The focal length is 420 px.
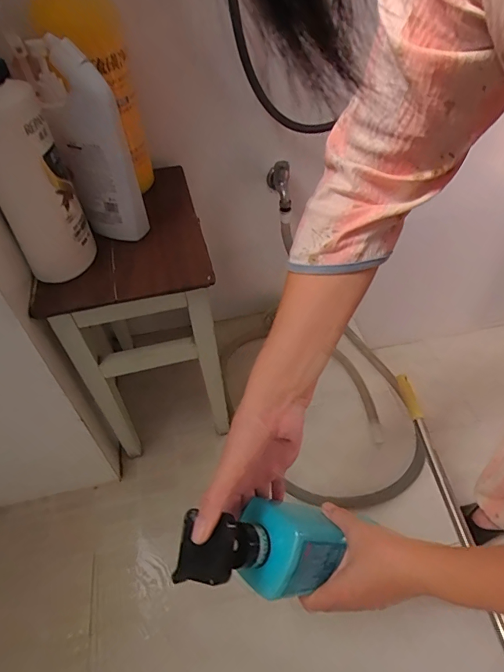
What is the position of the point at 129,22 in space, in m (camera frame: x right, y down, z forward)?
(-0.166, -0.424, 0.567)

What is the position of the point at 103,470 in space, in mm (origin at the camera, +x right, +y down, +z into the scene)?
(-272, 247, 767)

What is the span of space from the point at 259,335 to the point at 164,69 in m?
0.558

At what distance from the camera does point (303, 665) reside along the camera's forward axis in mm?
602

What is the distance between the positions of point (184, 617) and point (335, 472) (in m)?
0.338

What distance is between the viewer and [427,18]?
253 mm

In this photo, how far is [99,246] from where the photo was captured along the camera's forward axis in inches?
22.38

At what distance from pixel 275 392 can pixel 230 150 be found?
61.6 centimetres

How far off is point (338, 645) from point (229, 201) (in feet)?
2.575

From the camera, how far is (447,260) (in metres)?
1.289

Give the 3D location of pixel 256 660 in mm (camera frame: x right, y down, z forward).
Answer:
(7, 476, 613)

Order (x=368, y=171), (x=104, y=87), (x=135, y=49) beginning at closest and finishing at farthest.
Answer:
1. (x=368, y=171)
2. (x=104, y=87)
3. (x=135, y=49)

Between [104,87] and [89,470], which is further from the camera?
[89,470]

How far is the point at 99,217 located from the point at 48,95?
0.521 ft

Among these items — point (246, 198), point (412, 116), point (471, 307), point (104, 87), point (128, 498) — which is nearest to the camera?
point (412, 116)

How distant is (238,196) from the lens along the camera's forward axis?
86.3cm

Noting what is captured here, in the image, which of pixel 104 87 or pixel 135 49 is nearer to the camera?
pixel 104 87

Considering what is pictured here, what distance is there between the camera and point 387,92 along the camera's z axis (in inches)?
11.71

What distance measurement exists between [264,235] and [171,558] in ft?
2.196

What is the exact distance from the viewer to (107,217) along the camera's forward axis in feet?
1.868

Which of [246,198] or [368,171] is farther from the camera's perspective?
[246,198]

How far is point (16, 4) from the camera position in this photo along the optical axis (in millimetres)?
420

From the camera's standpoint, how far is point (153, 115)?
0.639m
